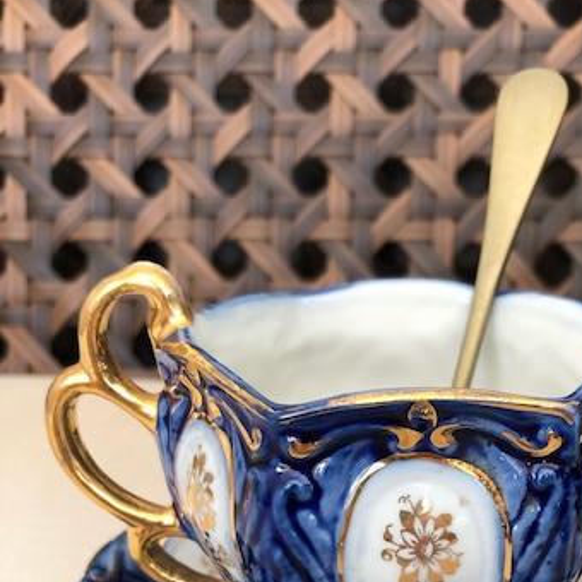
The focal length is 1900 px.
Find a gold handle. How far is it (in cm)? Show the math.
Location: (142, 409)
Endpoints: (101, 283), (160, 581)
Size in the image = sqrt((160 - 101)^2 + (581 - 283)^2) = 304 px
Physical size ≈ 4.9 cm
Distance = focal length * physical size / size in the image = 1900 * 4.9 / 304 = 30.6 cm
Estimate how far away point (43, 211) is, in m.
0.439
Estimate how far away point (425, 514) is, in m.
0.272
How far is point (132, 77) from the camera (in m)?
0.429
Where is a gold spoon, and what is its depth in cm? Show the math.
Location: (510, 189)
Endpoints: (463, 387), (541, 69)
Size in the image = sqrt((541 - 463)^2 + (387 - 69)^2) = 327 px
Physical size ≈ 5.9 cm
Distance = focal length * physical size / size in the image = 1900 * 5.9 / 327 = 34.3 cm
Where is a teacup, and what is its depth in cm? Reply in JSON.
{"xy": [377, 488], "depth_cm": 27.1}
